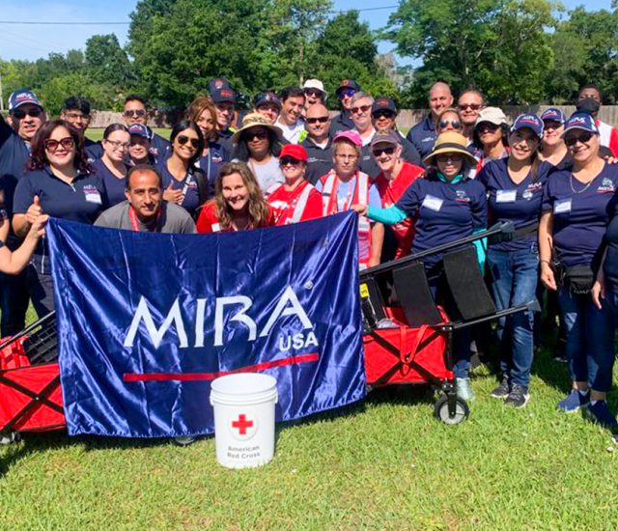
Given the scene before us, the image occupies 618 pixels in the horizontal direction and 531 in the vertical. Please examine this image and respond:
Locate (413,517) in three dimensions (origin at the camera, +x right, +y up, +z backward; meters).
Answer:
(0.62, -1.48, -3.82)

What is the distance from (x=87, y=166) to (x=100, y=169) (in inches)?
21.2

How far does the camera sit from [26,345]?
4.90 m

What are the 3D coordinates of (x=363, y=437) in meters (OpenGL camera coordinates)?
(0.40, -1.27, -4.77)

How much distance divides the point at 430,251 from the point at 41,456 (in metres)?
3.11

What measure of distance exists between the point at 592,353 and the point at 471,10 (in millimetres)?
68926

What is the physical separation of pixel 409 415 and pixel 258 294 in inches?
63.0

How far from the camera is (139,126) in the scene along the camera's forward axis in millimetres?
6238

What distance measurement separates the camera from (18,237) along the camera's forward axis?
555 centimetres

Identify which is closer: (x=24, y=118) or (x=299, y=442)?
(x=299, y=442)

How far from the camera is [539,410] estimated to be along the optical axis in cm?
522

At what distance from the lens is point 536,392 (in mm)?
5656

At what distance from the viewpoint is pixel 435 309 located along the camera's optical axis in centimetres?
505

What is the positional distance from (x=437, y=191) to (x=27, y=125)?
4.14m

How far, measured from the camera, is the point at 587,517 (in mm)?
3783

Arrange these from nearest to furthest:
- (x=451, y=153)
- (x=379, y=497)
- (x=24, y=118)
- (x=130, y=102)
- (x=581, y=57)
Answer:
1. (x=379, y=497)
2. (x=451, y=153)
3. (x=24, y=118)
4. (x=130, y=102)
5. (x=581, y=57)

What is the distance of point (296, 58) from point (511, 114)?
1205 inches

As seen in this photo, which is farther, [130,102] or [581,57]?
[581,57]

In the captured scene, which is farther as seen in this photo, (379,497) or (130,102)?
(130,102)

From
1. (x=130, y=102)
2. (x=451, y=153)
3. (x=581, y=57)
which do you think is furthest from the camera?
(x=581, y=57)

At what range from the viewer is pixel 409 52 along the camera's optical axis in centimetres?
6906

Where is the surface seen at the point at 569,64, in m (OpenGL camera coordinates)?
(30.90, 23.90, -77.00)

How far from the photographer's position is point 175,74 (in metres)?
68.8
